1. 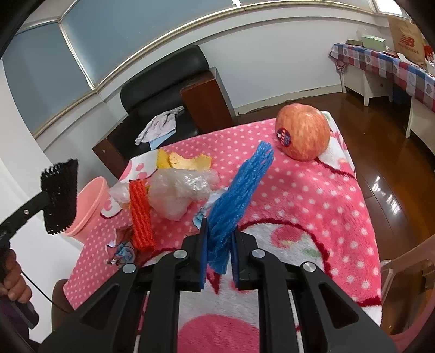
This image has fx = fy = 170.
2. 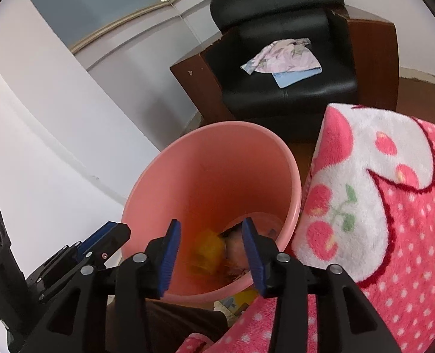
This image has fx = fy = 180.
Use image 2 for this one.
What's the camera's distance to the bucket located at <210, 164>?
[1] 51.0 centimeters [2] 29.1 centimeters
[2]
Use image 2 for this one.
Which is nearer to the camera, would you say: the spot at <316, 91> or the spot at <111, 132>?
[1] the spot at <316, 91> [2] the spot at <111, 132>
[1]
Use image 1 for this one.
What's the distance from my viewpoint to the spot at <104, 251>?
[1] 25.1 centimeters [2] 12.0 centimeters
[1]
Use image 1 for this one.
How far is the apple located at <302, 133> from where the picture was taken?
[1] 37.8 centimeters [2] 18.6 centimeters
[2]
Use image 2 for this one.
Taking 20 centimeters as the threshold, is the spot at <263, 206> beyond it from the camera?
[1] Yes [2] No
[1]
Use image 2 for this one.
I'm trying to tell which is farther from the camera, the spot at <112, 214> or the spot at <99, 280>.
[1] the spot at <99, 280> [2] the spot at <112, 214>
[2]
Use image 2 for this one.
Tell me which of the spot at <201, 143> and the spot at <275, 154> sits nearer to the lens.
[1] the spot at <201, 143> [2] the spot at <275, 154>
[2]
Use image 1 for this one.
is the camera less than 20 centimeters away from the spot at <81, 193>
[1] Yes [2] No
[2]
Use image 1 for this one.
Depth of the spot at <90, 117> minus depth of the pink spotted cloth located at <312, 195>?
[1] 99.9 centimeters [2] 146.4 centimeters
[1]
